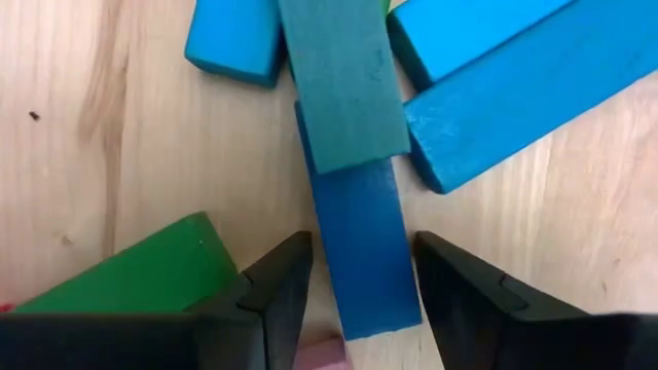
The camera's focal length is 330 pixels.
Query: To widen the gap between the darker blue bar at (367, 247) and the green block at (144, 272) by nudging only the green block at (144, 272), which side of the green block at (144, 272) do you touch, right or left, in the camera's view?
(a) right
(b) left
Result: a
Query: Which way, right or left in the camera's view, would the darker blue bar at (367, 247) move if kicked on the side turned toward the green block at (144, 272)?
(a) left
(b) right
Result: b
